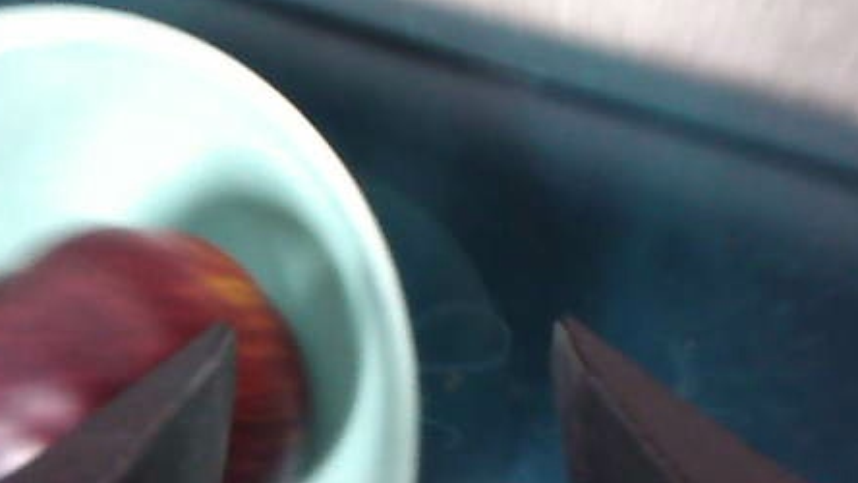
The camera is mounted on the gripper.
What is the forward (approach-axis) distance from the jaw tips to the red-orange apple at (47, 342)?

0.9 cm

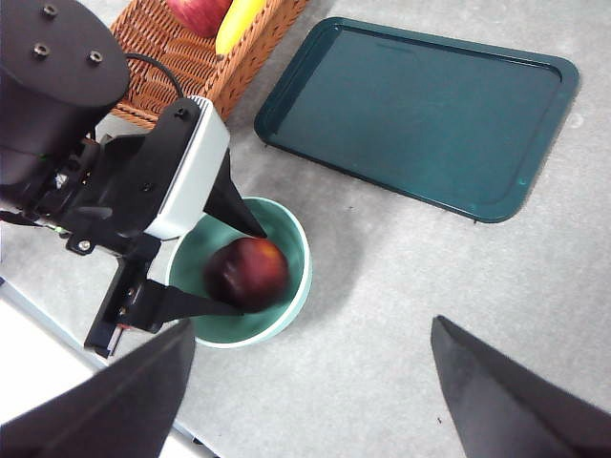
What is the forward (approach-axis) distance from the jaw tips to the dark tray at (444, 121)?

28.7 cm

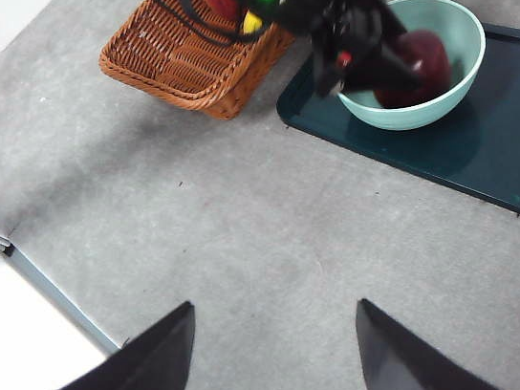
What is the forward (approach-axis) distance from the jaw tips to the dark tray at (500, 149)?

22.7 cm

